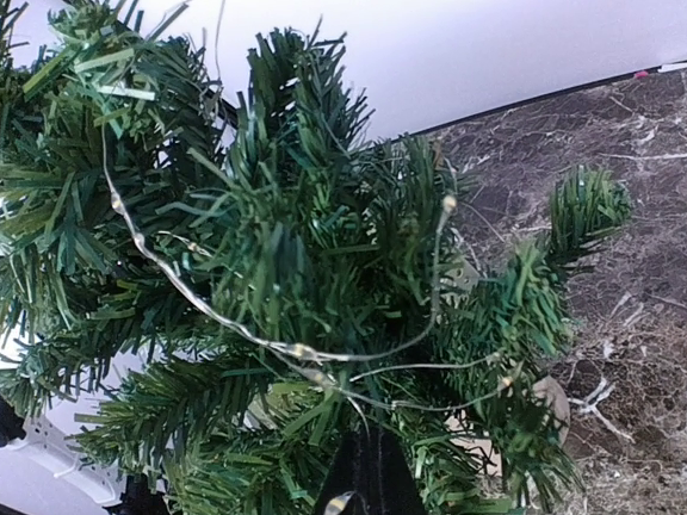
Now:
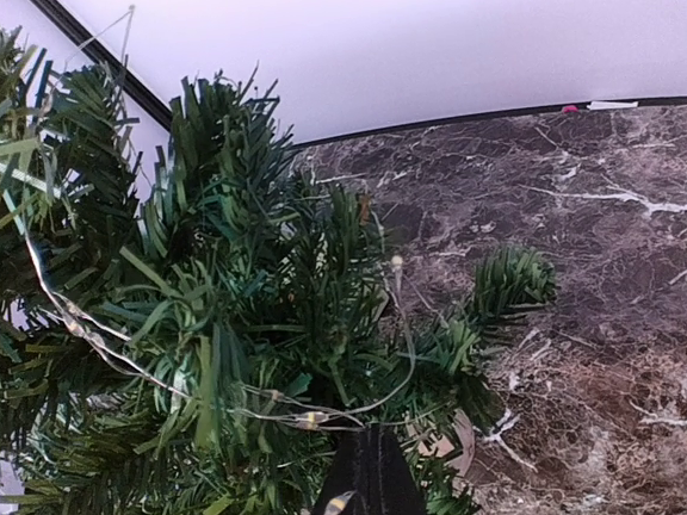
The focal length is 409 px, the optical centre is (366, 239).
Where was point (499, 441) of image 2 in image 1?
[595, 412]
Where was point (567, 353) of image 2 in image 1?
[660, 316]
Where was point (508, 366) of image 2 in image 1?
[602, 334]
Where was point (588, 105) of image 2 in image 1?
[659, 69]
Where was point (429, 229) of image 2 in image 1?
[516, 206]
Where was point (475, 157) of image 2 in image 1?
[554, 133]
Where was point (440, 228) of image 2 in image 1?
[527, 204]
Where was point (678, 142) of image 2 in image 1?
out of view
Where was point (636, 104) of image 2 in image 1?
out of view
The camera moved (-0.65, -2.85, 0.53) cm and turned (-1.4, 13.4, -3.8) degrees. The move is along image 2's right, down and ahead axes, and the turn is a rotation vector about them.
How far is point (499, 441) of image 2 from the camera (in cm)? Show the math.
In image 1: (595, 412)
Lens distortion: too large to triangulate
Estimated depth: about 28.9 cm
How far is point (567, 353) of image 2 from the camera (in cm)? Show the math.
In image 1: (660, 316)
Lens distortion: too large to triangulate
Estimated depth: about 30.0 cm
